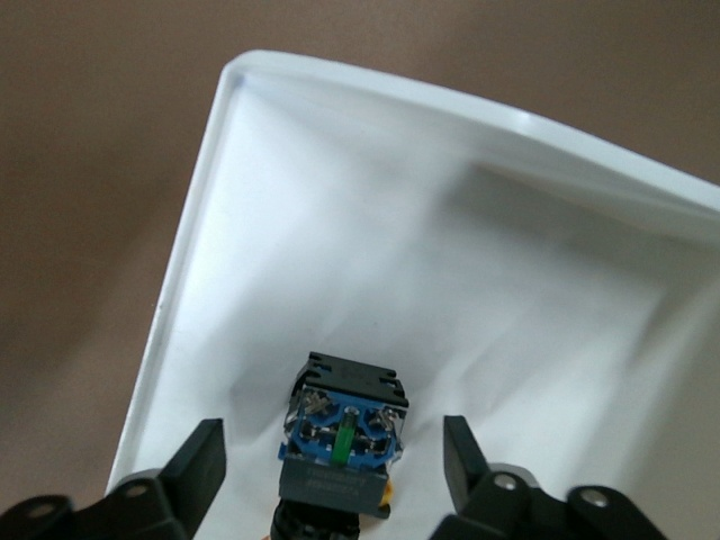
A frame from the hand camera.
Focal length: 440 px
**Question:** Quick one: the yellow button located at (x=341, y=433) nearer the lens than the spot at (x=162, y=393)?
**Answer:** Yes.

